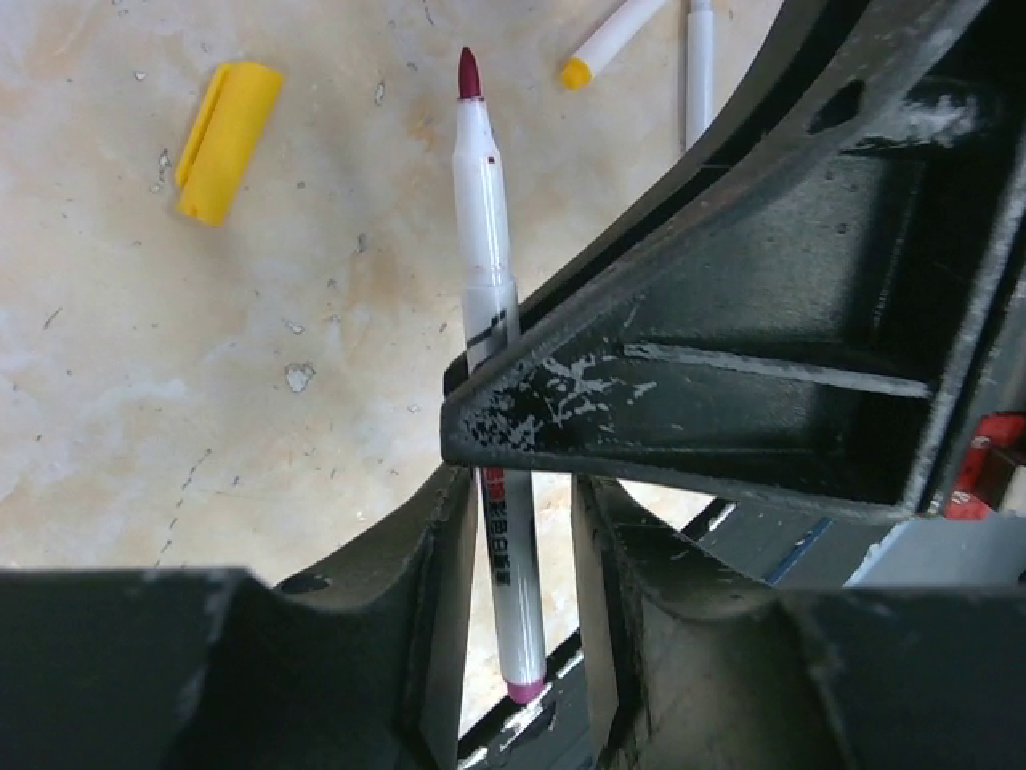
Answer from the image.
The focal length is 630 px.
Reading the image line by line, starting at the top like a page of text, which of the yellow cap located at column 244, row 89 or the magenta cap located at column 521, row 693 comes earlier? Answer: The yellow cap.
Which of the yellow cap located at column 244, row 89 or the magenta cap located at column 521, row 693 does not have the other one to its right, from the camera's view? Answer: The magenta cap.
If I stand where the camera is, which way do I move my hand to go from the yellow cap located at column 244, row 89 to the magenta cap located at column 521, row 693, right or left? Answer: Right.
